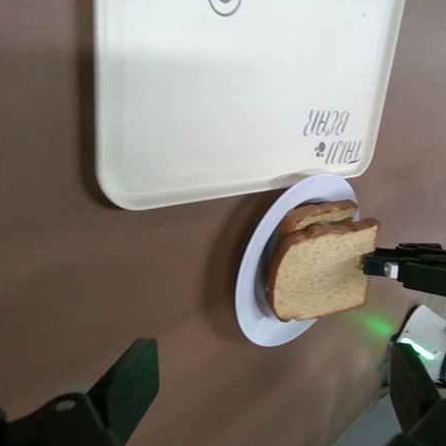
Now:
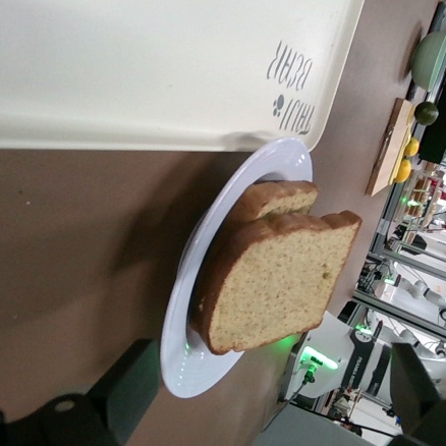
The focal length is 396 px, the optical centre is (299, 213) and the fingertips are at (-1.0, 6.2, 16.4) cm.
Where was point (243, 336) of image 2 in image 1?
[300, 309]
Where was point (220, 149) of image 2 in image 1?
[270, 188]
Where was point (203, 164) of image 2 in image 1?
[260, 200]
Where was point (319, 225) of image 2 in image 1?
[341, 230]
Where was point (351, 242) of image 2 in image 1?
[375, 240]
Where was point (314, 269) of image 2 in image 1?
[345, 261]
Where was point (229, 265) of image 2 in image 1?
[279, 260]
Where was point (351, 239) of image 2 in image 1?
[374, 238]
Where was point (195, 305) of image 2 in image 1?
[264, 288]
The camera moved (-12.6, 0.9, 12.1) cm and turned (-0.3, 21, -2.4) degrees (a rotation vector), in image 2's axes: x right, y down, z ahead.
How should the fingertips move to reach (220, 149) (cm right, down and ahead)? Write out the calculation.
Match in image 1: (270, 188)
Lens distortion: small
With the camera's turn undone = (270, 188) rotated by (0.3, -21, 2.4) degrees = (114, 179)
Disparity in x = 114 − 220 = -106 px
Pixels from centre = 114 − 299 = -185 px
Depth = (focal length × move right − pixels from centre × move ahead) / disparity = (396 × (-12.6) − (-185) × 12.1) / (-106) = (-4989.6 − (-2238.5)) / (-106) = -2751.1 / (-106) = 26.0 cm
Right of the camera = (x − centre x) × depth / focal length = (220 − 299) × 26.0 / 396 = -5.2 cm
Down from the camera = (y − centre y) × depth / focal length = (149 − 213) × 26.0 / 396 = -4.2 cm
Offset = (right, down, depth) − fingertips = (-5.2, -4.2, 26.0) − (-1.0, 6.2, 16.4) = (-4.2, -10.4, 9.6) cm
Between the fingers? no
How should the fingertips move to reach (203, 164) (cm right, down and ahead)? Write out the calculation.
Match in image 1: (260, 200)
Lens distortion: small
With the camera's turn undone = (260, 200) rotated by (0.3, -21, 2.4) degrees = (101, 191)
Disparity in x = 101 − 203 = -102 px
Pixels from centre = 101 − 299 = -198 px
Depth = (focal length × move right − pixels from centre × move ahead) / disparity = (396 × (-12.6) − (-198) × 12.1) / (-102) = (-4989.6 − (-2395.8)) / (-102) = -2593.8 / (-102) = 25.4 cm
Right of the camera = (x − centre x) × depth / focal length = (203 − 299) × 25.4 / 396 = -6.2 cm
Down from the camera = (y − centre y) × depth / focal length = (164 − 213) × 25.4 / 396 = -3.1 cm
Offset = (right, down, depth) − fingertips = (-6.2, -3.1, 25.4) − (-1.0, 6.2, 16.4) = (-5.2, -9.3, 9.0) cm
Between the fingers? no
